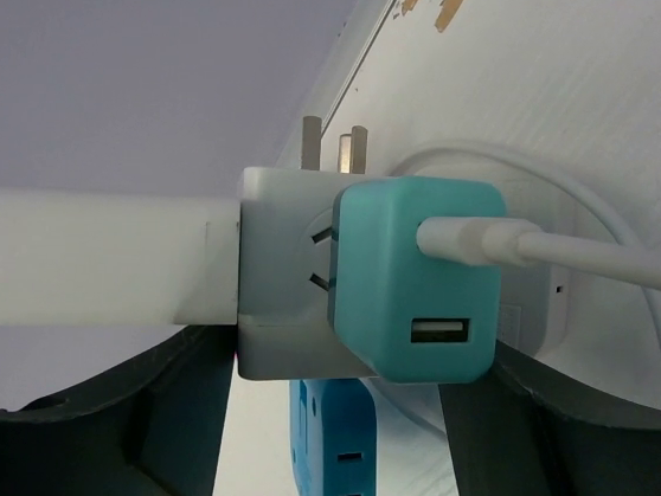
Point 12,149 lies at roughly 189 mm from the camera.
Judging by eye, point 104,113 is 199 mm from the camera.
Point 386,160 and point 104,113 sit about 121 mm from each other.
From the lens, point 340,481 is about 132 mm away.
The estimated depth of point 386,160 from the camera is 199 mm.
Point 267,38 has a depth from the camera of 216 mm.
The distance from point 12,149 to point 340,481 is 178 mm.
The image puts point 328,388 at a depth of 137 mm.
